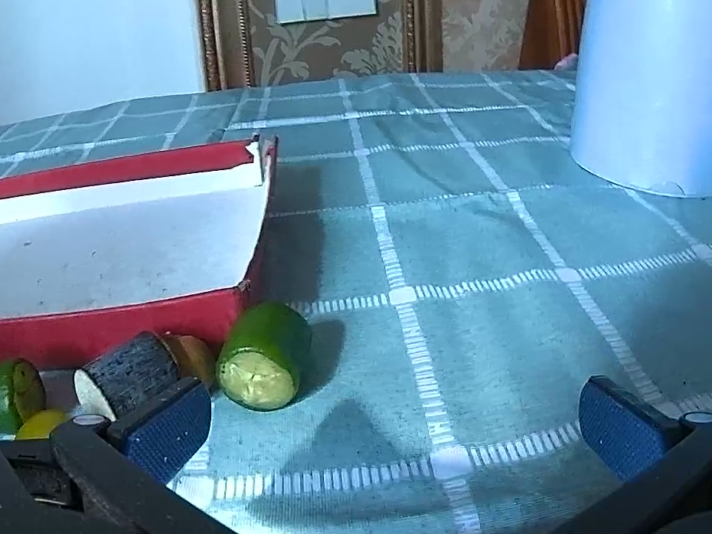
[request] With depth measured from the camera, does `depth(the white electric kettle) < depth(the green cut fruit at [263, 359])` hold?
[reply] no
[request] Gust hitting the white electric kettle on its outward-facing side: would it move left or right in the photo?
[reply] left
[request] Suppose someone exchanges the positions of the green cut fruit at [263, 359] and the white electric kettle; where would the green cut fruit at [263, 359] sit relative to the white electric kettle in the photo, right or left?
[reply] right
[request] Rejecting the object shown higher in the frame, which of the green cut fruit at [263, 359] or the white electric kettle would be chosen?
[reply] the green cut fruit
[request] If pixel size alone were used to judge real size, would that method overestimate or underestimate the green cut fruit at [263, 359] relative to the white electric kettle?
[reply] overestimate
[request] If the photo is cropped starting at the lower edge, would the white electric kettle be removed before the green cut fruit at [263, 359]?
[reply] no
